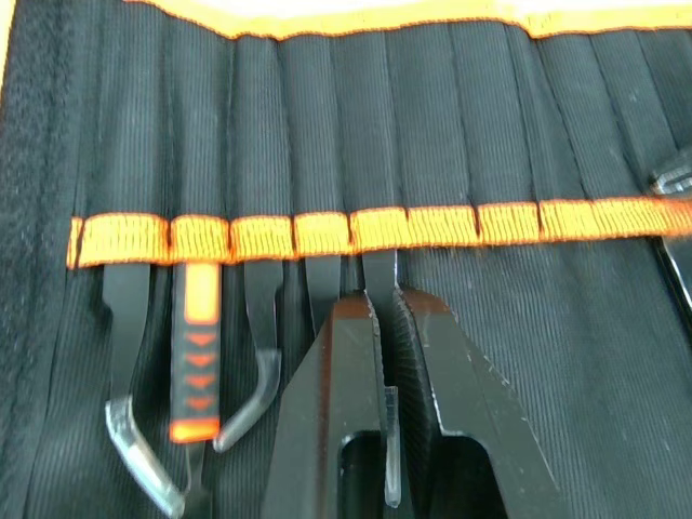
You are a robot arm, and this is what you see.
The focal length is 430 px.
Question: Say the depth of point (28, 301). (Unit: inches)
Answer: It's 3.5 inches away.

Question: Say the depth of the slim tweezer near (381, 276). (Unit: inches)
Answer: It's 3.9 inches away.

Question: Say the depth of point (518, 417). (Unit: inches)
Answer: It's 2.4 inches away.

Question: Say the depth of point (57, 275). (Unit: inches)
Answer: It's 3.6 inches away.

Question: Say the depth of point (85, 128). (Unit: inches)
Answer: It's 3.9 inches away.

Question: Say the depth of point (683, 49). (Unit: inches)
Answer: It's 4.8 inches away.

